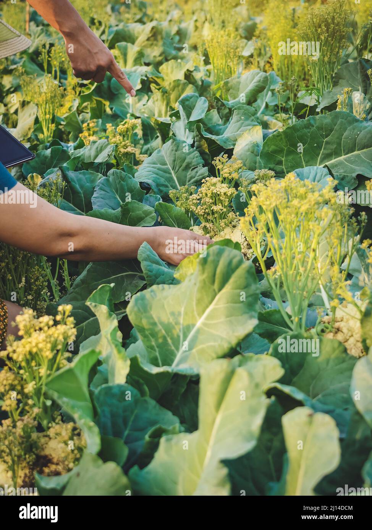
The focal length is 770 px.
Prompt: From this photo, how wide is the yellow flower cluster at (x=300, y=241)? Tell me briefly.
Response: The yellow flower cluster at (x=300, y=241): about 0.2 metres.

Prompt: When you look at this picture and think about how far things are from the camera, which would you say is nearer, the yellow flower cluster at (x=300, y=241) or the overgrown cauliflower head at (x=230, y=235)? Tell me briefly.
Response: It looks like the yellow flower cluster is nearer.

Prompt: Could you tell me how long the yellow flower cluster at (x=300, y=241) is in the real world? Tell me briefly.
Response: Somewhere around 0.3 metres.

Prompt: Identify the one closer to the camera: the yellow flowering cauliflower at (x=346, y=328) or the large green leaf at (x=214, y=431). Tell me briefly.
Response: The large green leaf sits closer.

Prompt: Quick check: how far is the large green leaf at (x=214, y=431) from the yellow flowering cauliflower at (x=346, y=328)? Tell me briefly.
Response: It's about 0.3 metres.

